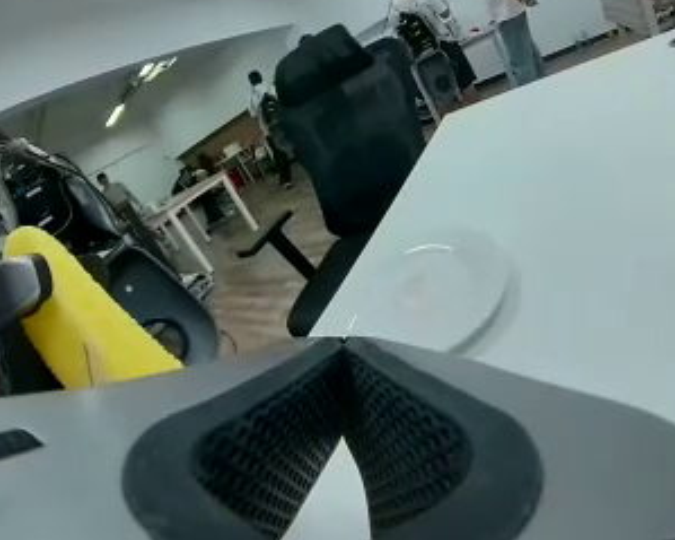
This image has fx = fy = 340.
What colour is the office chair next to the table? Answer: Black
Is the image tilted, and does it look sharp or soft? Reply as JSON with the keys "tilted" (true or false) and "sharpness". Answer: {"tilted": true, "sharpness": "soft"}
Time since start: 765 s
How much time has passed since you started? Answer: 765 seconds have passed since the start.
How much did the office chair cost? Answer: Can't tell from the photo.
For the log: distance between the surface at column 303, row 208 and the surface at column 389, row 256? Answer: I'd say 325.1 cm.
